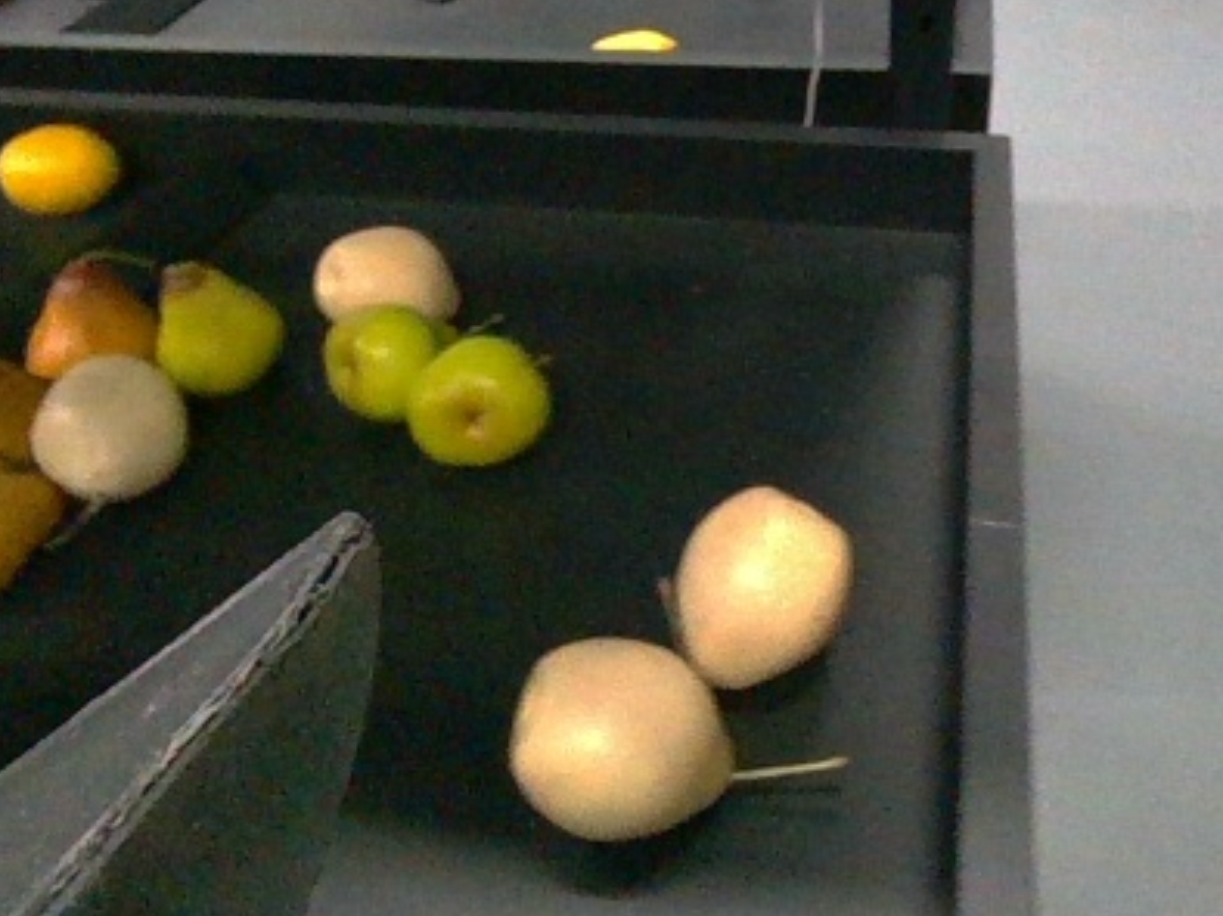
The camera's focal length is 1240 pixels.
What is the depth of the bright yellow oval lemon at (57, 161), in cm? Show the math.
Actual span ≈ 7.0 cm
Edges: (57, 125), (57, 215)
Apparent span = 215 - 125 = 90 px
Depth = focal length * actual span / apparent span = 1240 * 7.0 / 90 = 96.4 cm
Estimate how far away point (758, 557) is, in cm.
55.9
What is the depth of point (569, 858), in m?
0.500
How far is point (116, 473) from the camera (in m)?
0.664
